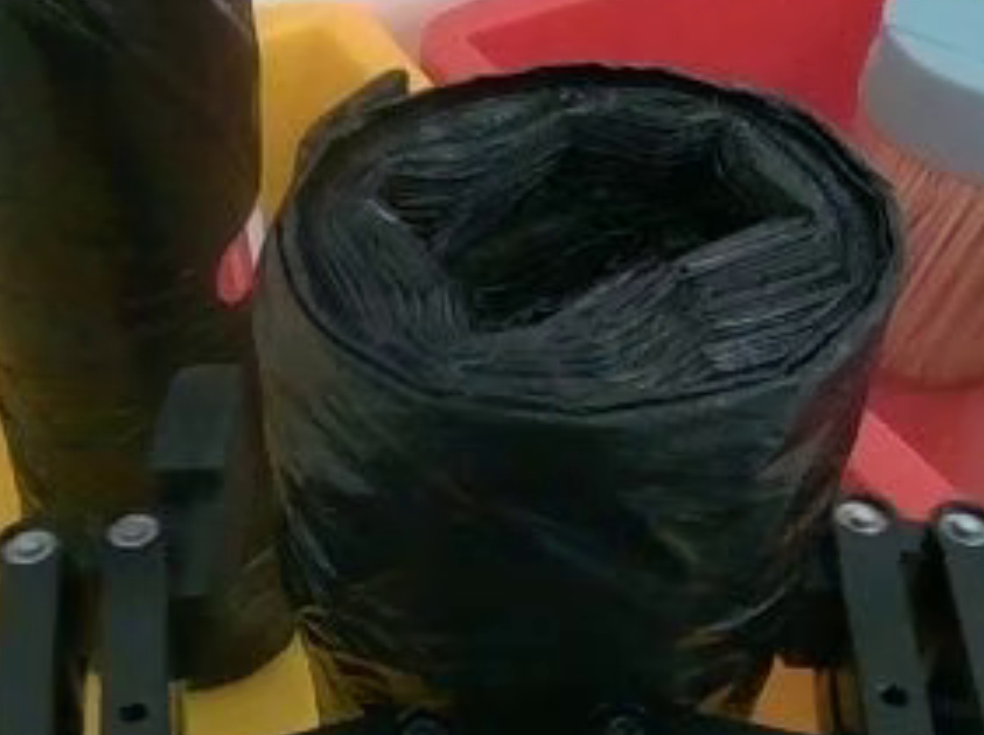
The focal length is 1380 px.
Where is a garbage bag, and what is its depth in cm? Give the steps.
Position in the image: (523, 222)
Edge pixels: (575, 68), (581, 701)
Size in pixels = √((581 − 575)² + (701 − 68)²) = 633 px
Physical size ≈ 5.9 cm
Depth = focal length × physical size / size in pixels = 1380 × 5.9 / 633 = 12.9 cm
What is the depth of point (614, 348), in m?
0.110
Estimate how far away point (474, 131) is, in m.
0.130
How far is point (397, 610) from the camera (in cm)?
12.4
